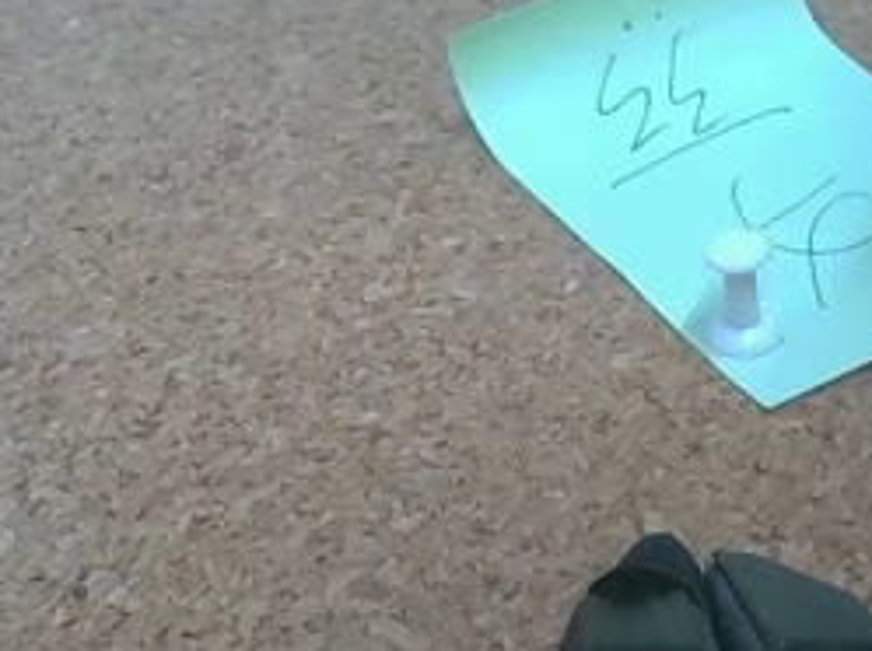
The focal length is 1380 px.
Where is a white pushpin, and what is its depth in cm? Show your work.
Position in the image: (740, 330)
Endpoints: (744, 232), (744, 355)
Size in pixels = 355 − 232 = 123 px
True size ≈ 1.3 cm
Depth = focal length × true size ÷ size in pixels = 1380 × 1.3 ÷ 123 = 14.6 cm
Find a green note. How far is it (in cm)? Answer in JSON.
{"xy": [670, 99], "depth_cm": 18.3}
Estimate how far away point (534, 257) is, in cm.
15.7
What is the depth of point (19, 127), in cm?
18.3
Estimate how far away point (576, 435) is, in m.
0.13
